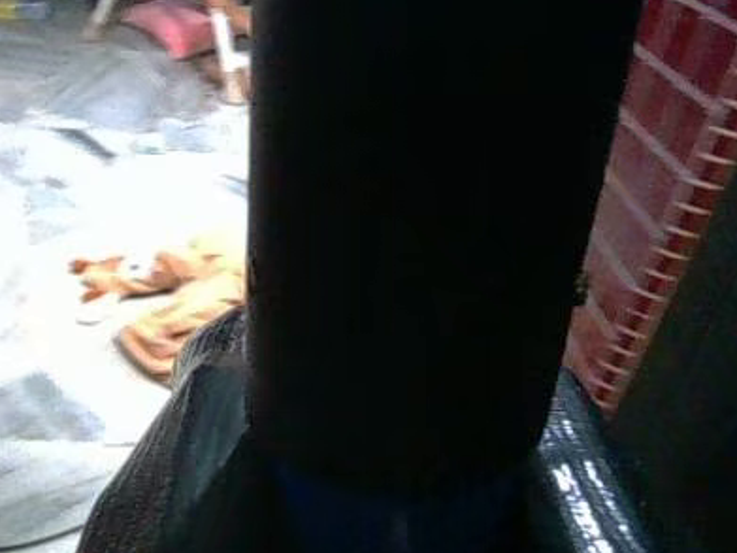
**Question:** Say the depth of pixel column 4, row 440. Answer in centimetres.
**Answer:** 101.7 centimeters

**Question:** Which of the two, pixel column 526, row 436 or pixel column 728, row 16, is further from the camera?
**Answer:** Pixel column 728, row 16

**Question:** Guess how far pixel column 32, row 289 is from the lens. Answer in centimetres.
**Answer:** 128.9 centimeters

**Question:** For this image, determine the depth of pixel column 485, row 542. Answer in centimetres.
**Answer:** 6.4 centimeters

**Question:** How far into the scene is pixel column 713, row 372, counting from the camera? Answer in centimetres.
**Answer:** 65.1 centimeters

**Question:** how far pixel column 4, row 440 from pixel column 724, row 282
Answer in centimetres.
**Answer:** 90.2 centimeters

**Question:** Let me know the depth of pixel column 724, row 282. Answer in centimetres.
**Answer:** 59.6 centimeters

